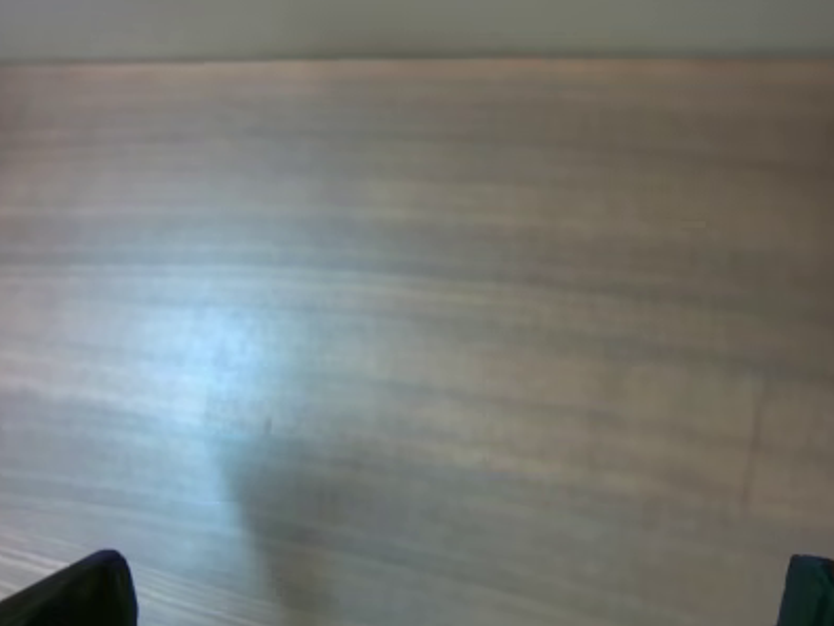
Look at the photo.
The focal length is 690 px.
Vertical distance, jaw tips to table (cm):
41
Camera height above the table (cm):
51
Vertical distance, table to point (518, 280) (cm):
0
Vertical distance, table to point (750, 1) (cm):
5
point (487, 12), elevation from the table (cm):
5
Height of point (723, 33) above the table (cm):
2
